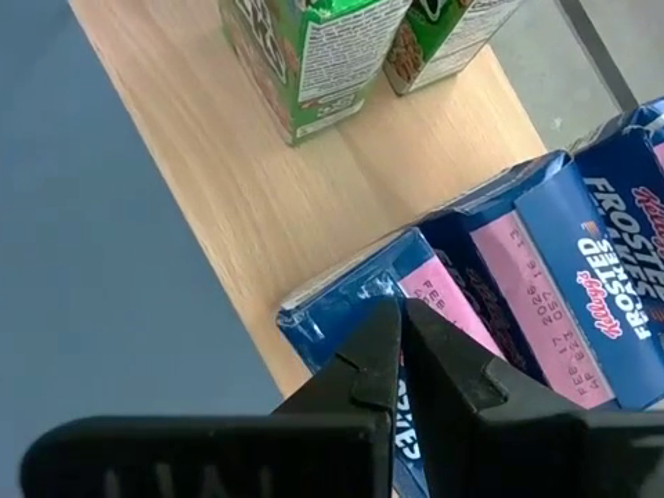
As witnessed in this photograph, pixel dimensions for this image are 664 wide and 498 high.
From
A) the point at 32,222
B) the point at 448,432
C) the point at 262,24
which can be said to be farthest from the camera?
the point at 32,222

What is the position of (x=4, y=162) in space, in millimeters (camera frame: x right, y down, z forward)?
(-243, -65, 356)

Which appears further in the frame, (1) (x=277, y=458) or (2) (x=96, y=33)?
(2) (x=96, y=33)

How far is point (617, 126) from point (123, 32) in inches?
8.85

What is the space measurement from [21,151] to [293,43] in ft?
1.03

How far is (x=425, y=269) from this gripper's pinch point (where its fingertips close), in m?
0.02

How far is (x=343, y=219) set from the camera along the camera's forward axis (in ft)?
0.77

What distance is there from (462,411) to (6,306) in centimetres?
38.2

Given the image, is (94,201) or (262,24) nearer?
(262,24)

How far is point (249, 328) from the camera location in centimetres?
22.2

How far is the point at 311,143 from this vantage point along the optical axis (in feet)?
0.78

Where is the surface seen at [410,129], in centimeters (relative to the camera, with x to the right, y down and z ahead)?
(4.3, -6.5, 24.6)

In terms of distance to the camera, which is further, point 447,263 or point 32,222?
point 32,222

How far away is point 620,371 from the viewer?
111mm

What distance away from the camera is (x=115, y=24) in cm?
23.1

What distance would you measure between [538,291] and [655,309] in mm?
74

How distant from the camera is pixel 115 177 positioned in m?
0.36

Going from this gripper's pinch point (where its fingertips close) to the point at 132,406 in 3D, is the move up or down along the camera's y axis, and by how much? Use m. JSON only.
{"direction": "down", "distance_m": 0.098}

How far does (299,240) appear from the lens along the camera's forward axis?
0.23 metres

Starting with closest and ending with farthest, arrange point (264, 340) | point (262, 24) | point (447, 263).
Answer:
1. point (447, 263)
2. point (262, 24)
3. point (264, 340)

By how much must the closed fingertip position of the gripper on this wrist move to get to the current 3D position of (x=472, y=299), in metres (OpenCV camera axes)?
(0.023, -0.004, 0.027)

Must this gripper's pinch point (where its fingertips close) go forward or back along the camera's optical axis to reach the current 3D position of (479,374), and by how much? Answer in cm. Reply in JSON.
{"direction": "back", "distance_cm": 4.1}

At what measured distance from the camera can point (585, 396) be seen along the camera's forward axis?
11.2 cm

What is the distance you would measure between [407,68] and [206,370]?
0.26 meters

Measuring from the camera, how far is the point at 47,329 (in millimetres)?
347

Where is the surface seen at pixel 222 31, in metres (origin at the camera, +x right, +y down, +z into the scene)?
(-0.056, -0.112, 0.238)

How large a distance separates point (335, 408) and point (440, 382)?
0.062 ft
